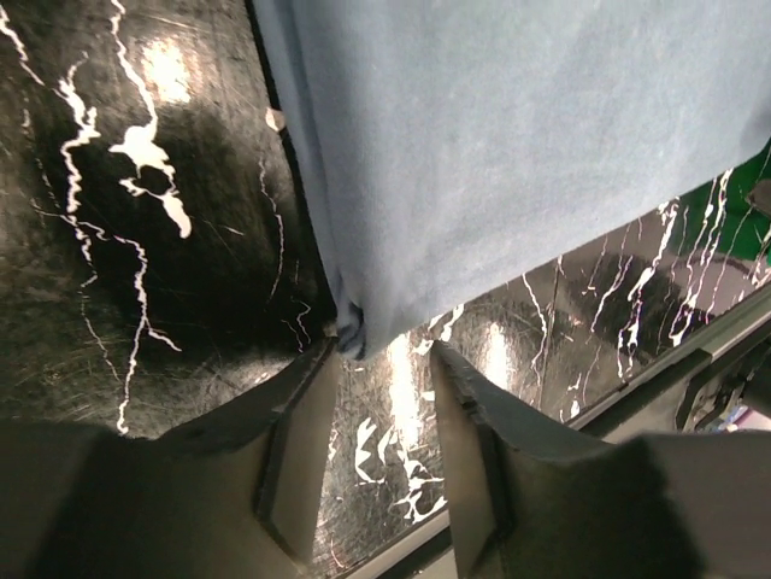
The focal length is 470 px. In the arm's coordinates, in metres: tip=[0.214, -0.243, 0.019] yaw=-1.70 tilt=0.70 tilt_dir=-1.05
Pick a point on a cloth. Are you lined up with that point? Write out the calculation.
Cloth: at (475, 138)
Where the gripper would land if it went straight down: (378, 352)
Gap right in the image ~ 0.032 m
Gap up in the image ~ 0.064 m
Image right, in the arm's axes = (cos(yaw), sin(yaw)) = (cos(-1.70), sin(-1.70)) = (-0.129, -0.992)
Image up, in the arm's axes = (-sin(yaw), cos(yaw)) = (0.992, -0.129)
Move = gap right * image right + gap up * image up = 0.032 * (-0.129, -0.992) + 0.064 * (0.992, -0.129) = (0.059, -0.040) m
Target = tip + move = (0.214, -0.243) + (0.059, -0.040) = (0.273, -0.283) m
Length of the move = sqrt(0.059**2 + (-0.040)**2) = 0.071 m
Lined up (within 0.02 m)? 0.071 >= 0.02, so no
